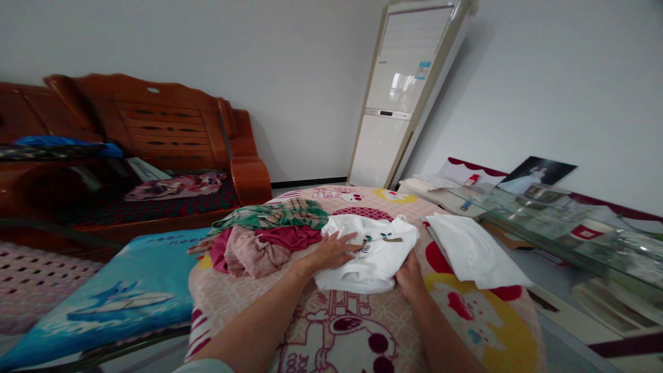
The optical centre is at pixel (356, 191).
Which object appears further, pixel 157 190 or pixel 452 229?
pixel 157 190

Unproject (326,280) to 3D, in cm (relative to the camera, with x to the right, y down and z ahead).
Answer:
(-6.6, 26.1, 36.1)

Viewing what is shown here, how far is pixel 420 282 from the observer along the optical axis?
0.342m

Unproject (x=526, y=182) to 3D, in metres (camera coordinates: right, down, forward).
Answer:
(1.076, -0.078, 1.030)

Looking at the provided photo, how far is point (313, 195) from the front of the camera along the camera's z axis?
72.1cm

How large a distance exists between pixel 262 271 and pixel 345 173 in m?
1.552

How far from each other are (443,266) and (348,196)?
48.2 centimetres

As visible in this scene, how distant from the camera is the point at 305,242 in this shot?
44.5 centimetres

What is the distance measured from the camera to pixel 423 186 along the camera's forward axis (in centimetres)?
113.3

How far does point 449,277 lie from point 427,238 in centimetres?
16.2

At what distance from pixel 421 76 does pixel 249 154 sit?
1318 millimetres

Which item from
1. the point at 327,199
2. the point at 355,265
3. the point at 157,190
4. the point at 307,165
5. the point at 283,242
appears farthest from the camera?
the point at 307,165

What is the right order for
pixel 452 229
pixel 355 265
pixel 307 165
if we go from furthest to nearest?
pixel 307 165
pixel 452 229
pixel 355 265

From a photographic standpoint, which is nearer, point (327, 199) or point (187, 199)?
point (327, 199)

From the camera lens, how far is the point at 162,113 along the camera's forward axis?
2.855 feet

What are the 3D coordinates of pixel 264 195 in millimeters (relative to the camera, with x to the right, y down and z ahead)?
(-463, 25, 825)

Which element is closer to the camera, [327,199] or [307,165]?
[327,199]

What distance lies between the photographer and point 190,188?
2.823 ft

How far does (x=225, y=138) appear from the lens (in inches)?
40.83

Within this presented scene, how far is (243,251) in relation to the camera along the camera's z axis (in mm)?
357

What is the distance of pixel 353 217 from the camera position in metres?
0.558

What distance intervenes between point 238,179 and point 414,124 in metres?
1.225

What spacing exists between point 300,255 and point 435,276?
1.181 feet
